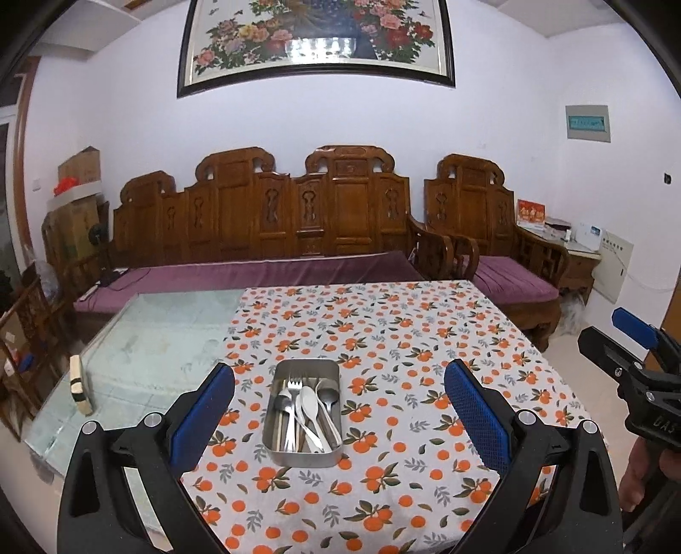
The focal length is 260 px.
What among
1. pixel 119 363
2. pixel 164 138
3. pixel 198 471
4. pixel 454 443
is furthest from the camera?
pixel 164 138

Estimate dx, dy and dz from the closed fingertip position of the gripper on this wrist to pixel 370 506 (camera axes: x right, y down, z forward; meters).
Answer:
(0.045, 0.274, 0.147)

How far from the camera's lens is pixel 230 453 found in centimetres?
35.0

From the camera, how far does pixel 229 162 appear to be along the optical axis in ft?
4.41

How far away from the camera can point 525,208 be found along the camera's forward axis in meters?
1.47

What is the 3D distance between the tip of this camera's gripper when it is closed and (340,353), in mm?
476

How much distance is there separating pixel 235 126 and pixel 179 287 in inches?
39.41

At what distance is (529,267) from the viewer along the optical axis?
1.34 metres

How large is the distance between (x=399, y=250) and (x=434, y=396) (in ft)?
3.75

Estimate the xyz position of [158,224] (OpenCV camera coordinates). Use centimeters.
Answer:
(-121.2, -43.8, 140.5)

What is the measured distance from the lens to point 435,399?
1.511ft

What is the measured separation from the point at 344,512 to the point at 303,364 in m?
0.29

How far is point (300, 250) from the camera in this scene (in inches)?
58.88

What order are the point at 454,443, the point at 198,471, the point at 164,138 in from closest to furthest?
1. the point at 198,471
2. the point at 454,443
3. the point at 164,138

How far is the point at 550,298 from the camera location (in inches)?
40.98

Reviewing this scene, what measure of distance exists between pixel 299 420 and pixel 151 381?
1.258 feet

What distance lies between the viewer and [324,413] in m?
0.43

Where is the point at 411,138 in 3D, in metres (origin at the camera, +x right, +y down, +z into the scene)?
(0.439, -0.922, 1.365)

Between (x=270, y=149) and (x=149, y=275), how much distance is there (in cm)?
107.5

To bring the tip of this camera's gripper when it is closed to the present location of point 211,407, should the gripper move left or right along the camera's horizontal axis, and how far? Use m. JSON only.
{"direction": "left", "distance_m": 0.050}

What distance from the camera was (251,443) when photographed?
0.37m

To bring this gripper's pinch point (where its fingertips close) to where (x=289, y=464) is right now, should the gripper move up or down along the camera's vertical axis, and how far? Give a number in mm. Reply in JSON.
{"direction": "down", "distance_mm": 234}

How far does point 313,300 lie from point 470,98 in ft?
5.43

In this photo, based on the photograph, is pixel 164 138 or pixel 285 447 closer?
pixel 285 447

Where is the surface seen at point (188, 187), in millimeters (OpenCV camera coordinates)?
(-964, -650, 1373)

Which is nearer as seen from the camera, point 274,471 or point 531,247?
point 274,471
